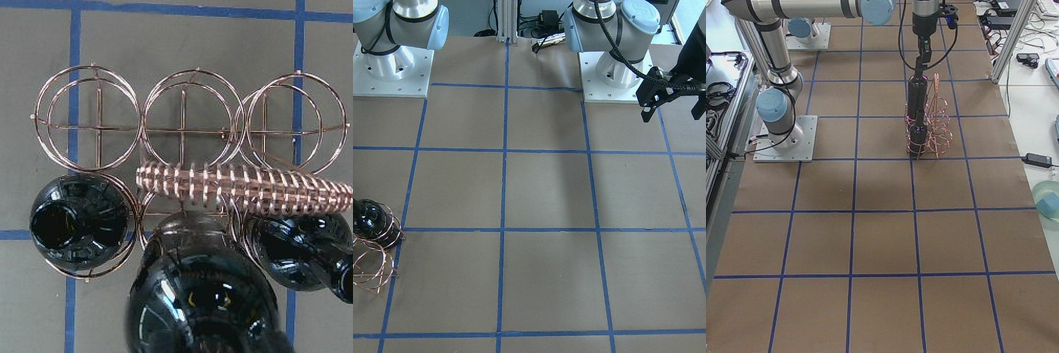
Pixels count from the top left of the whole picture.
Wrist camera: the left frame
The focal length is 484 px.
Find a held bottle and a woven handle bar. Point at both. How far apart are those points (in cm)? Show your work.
Held bottle: pixel (201, 292), depth ≈ 19.5 cm
Woven handle bar: pixel (243, 192), depth ≈ 19.4 cm
Offset in the image plane ≈ 4.4 cm
Depth offset = 19.5 - 19.4 = 0.1 cm
Total distance = √(offset in the image plane² + depth offset²) = √(4.4² + 0.1²) = 4.4 cm
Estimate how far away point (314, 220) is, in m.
0.348
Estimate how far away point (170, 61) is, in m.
0.504
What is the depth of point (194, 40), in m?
0.505
